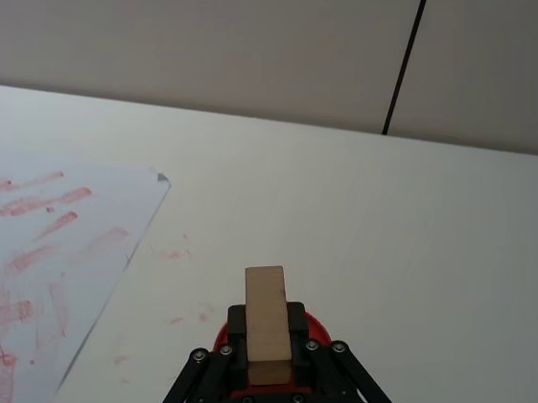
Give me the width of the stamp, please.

0.7 in

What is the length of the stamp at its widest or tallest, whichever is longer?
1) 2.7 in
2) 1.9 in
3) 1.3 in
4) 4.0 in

2)

